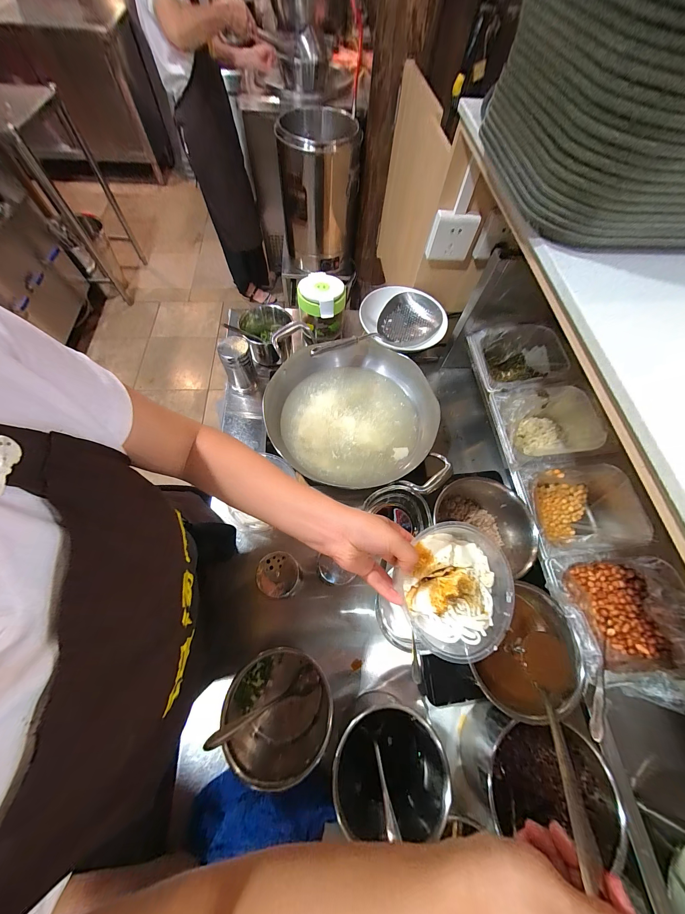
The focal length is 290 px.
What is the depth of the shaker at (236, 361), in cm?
64.7
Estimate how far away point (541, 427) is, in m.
0.53
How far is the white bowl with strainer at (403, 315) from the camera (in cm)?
75.6
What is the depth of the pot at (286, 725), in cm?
41.2
